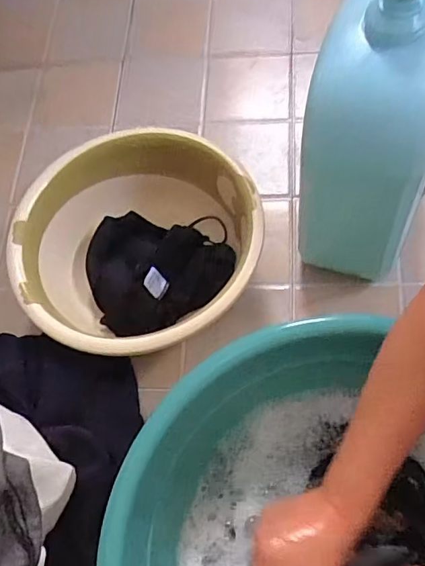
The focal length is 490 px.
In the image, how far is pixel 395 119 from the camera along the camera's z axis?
468mm

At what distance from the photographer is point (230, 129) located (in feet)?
2.758

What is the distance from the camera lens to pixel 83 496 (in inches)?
22.63

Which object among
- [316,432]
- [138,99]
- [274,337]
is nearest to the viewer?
[274,337]

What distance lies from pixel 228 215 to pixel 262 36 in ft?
1.205

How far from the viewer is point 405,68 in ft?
1.460

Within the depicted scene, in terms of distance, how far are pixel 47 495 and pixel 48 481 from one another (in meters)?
0.014

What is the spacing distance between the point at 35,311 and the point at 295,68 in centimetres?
61.0

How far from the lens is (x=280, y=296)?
697 mm

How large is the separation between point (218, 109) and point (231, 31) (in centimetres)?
14.2

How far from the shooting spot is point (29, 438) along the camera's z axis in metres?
0.554

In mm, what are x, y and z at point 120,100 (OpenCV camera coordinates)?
(-145, -289, 841)

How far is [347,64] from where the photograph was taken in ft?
1.483

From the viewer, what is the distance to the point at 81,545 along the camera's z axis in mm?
557

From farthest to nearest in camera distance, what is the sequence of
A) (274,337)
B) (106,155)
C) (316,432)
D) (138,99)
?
(138,99) → (106,155) → (316,432) → (274,337)

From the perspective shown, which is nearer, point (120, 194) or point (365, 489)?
point (365, 489)

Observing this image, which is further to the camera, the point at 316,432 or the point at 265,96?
the point at 265,96

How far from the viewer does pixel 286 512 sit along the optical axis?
15.96 inches

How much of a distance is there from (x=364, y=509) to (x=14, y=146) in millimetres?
892

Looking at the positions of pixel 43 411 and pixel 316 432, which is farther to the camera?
pixel 43 411

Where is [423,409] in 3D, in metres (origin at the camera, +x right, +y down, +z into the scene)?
(0.168, 0.100, 0.370)

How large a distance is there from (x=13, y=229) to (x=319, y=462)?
479 millimetres

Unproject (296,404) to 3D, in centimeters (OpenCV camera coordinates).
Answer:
(9.9, 14.3, 55.6)
